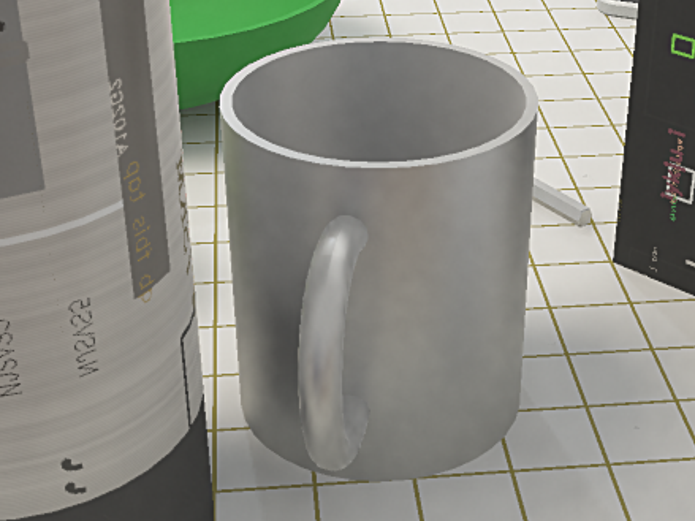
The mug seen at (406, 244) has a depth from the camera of 32.9 centimeters.
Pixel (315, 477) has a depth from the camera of 36.8 centimeters.
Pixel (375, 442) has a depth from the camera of 35.9 centimeters.
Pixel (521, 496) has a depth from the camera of 35.9 centimeters.
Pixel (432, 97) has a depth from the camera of 39.0 centimeters.
